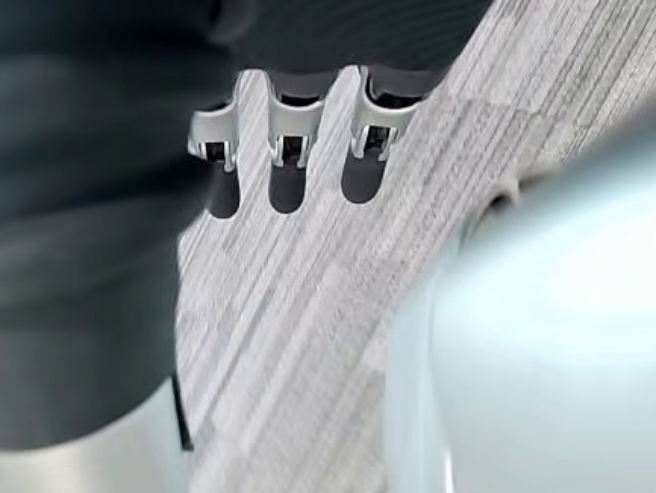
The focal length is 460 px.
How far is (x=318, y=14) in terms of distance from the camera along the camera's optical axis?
71 mm

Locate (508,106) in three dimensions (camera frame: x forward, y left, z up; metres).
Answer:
(0.621, -0.224, 0.176)

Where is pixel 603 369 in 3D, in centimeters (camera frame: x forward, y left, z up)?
(13.9, -7.4, -3.4)

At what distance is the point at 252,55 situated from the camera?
7.8 cm

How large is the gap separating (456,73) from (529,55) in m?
0.085

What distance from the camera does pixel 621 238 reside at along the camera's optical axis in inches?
6.32

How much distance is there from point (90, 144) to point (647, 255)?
15.9 centimetres

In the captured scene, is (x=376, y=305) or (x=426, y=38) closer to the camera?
(x=426, y=38)

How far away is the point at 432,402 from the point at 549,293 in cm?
6.3

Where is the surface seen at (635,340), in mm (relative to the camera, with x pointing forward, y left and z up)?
(138, -82, -25)

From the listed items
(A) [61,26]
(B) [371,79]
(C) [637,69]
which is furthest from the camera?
(C) [637,69]

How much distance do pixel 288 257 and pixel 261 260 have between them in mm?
50

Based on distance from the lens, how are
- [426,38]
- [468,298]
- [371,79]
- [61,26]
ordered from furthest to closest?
1. [468,298]
2. [371,79]
3. [426,38]
4. [61,26]

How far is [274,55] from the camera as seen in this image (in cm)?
8.1

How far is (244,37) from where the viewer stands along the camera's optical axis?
68mm

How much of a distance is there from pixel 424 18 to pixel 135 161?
0.057 m

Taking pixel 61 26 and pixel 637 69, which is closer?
pixel 61 26

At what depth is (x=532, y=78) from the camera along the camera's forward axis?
614 millimetres

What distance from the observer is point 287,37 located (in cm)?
7.5

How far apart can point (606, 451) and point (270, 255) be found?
2.033 ft

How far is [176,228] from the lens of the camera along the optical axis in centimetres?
5.9

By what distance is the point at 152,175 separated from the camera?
0.053m

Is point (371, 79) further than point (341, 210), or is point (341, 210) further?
point (341, 210)
